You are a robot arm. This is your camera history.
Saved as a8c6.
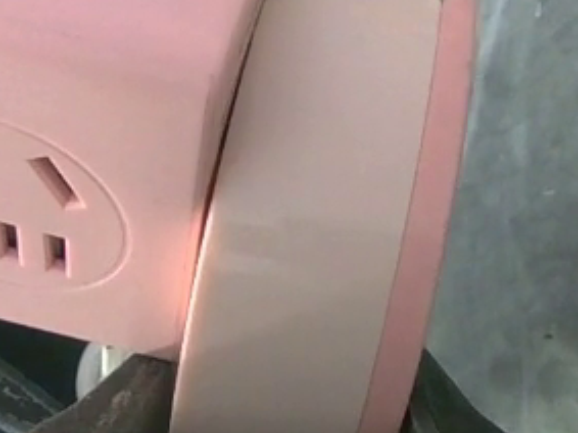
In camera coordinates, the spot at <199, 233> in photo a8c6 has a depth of 11.2cm.
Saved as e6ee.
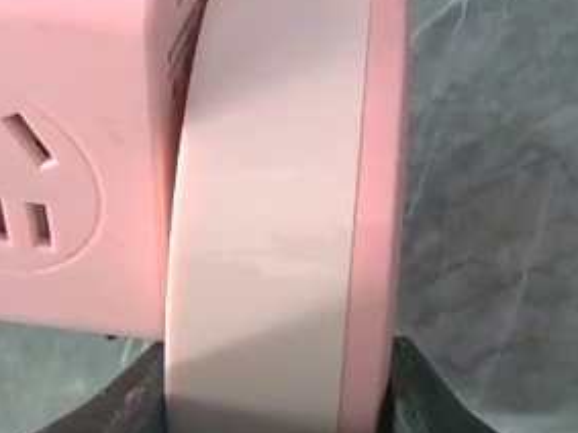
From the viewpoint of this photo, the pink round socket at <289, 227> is 11.1cm away.
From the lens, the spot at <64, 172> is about 11.7cm away.
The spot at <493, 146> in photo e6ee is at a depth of 19.8cm.
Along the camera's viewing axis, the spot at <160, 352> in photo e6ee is 13.1cm out.
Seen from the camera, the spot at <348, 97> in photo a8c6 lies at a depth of 11.0cm.
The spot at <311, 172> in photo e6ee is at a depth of 11.1cm.
